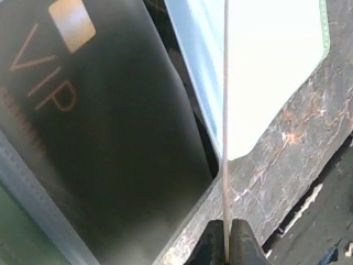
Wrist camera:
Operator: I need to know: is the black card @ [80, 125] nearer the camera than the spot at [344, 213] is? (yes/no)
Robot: Yes.
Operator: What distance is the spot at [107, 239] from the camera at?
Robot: It's about 13.2 cm away.
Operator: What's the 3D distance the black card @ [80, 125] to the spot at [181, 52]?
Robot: Straight line: 3.5 cm.
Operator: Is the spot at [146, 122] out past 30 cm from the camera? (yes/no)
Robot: No.
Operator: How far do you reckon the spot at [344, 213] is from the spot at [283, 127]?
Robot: I'd say 12.3 cm.
